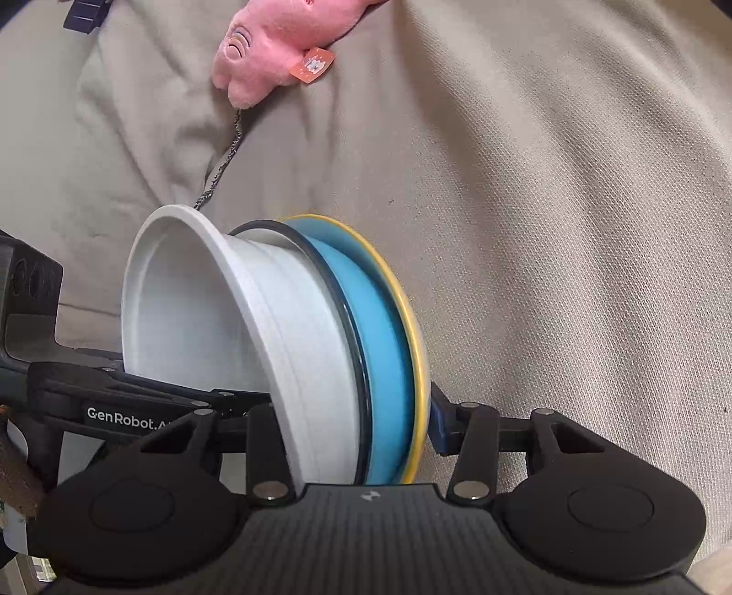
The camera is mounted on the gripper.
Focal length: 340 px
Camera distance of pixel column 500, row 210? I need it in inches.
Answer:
6.1
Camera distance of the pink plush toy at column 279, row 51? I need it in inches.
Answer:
10.8
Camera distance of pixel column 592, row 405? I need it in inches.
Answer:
4.8
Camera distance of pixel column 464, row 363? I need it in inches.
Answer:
6.6
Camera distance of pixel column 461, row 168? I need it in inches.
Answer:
6.7
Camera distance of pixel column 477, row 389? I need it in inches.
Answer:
6.3
